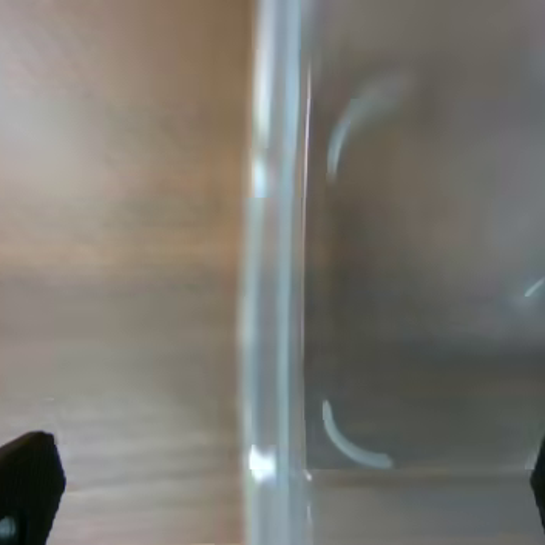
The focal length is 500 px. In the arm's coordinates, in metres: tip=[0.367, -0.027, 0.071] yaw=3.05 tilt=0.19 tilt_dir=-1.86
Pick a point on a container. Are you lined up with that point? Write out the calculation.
Container: pixel (519, 269)
Where the gripper would land: (291, 312)
Offset right in the image ≈ 0.080 m
Offset up in the image ≈ 0.015 m
Image right, in the arm's axes = (cos(yaw), sin(yaw)) = (cos(3.05), sin(3.05)) = (-0.996, 0.091)
Image up, in the arm's axes = (-sin(yaw), cos(yaw)) = (-0.091, -0.996)
Move = offset right × image right + offset up × image up = 0.080 × (-0.996, 0.091) + 0.015 × (-0.091, -0.996) = (-0.081, -0.008) m
Target = tip + move = (0.367, -0.027) + (-0.081, -0.008) = (0.286, -0.035) m
Length of the move = √((-0.081)² + (-0.008)²) = 0.081 m
Lined up (within 0.02 m)? 0.081 ≥ 0.02, so no
